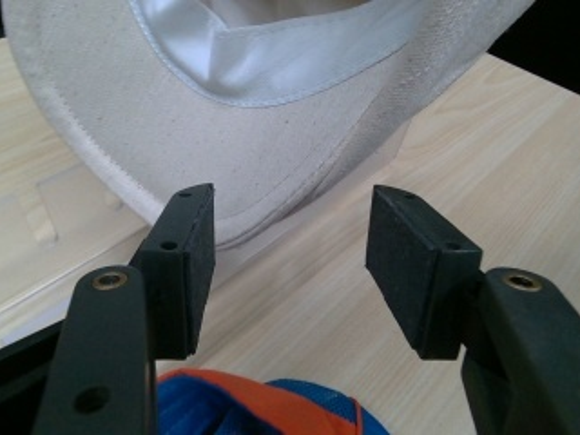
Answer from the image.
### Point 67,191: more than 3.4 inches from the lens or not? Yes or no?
yes

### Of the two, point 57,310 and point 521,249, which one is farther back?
point 521,249

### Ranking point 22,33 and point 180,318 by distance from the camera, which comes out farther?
point 22,33

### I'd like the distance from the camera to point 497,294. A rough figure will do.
3 inches

